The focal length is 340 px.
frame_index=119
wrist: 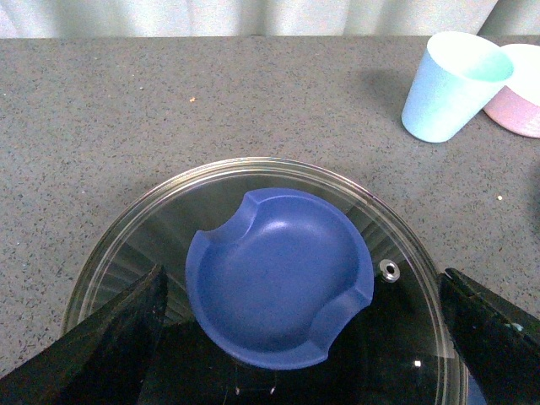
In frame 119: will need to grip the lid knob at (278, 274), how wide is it around 5.0 centimeters
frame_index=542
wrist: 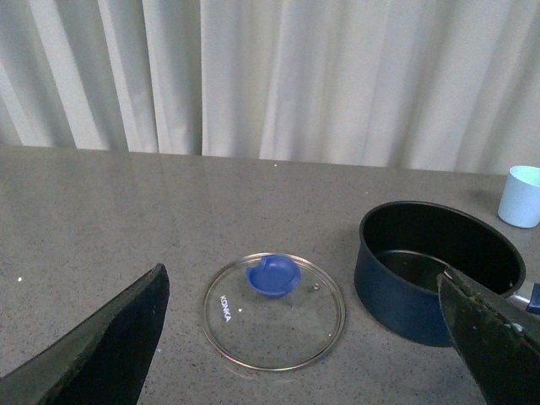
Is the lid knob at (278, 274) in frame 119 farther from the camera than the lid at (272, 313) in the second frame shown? nope
